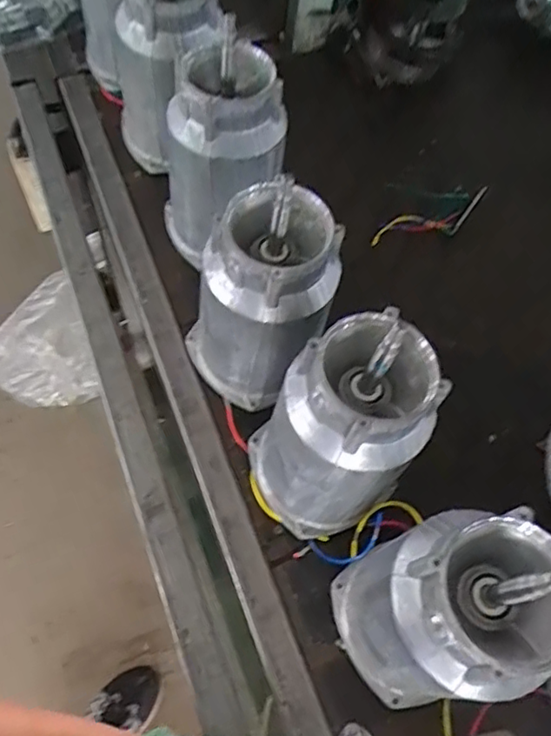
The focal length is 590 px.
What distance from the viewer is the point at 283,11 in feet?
2.86

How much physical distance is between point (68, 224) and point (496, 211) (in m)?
0.57

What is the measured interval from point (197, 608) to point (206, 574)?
64.5cm

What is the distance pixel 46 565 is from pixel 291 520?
3.082ft

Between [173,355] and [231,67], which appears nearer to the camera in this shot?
[231,67]

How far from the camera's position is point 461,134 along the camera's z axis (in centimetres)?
86.6

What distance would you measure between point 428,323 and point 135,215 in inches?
15.08

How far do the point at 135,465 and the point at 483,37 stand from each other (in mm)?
903

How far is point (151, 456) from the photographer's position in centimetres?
60.2

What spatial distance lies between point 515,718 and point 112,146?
814 millimetres

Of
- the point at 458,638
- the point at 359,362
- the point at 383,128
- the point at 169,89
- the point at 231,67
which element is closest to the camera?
the point at 458,638

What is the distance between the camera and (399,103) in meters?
0.85

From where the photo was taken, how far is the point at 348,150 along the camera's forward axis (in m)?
0.79

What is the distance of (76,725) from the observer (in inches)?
11.56

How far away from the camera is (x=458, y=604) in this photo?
39.0cm

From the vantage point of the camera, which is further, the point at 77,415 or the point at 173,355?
the point at 77,415

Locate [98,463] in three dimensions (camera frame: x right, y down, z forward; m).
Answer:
(-0.443, 0.238, 1.477)

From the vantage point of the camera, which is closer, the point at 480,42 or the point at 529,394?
the point at 529,394

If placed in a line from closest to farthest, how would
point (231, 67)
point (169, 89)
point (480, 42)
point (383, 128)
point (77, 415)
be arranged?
point (231, 67) < point (169, 89) < point (383, 128) < point (480, 42) < point (77, 415)

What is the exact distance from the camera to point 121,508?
4.514ft

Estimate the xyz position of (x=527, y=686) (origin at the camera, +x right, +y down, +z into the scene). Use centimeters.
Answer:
(15.7, 19.8, 36.7)

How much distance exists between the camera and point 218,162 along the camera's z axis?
1.889 feet

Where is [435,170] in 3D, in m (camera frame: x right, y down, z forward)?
(0.225, -0.276, 0.828)
